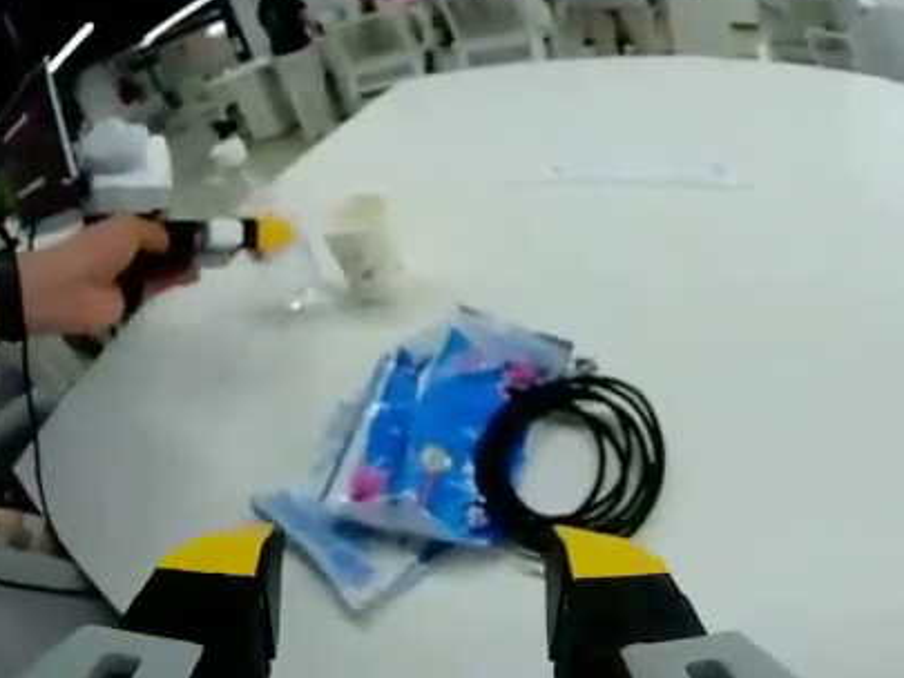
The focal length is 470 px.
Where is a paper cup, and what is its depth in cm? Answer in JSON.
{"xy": [362, 241], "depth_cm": 38.8}
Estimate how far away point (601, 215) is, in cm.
43.5
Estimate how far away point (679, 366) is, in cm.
27.9
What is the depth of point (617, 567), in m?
0.079
